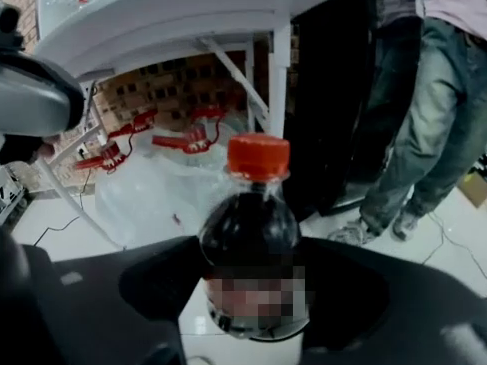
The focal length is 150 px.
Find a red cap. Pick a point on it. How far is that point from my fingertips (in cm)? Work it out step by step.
Where the fingertips would meet: at (239, 238), depth ≈ 10.7 cm
Red cap: at (259, 156), depth ≈ 6.1 cm
Forward = object depth - fingertip depth = 6.1 - 10.7 = -4.6 cm
Right of the fingertips ≈ 1.1 cm
Down from the fingertips ≈ -5.7 cm
Total distance = √(forward² + right² + down²) = √((-4.6)² + 1.1² + (-5.7)²) = 7.4 cm
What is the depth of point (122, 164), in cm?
33.9
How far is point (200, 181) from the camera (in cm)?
32.0
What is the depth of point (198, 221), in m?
0.390
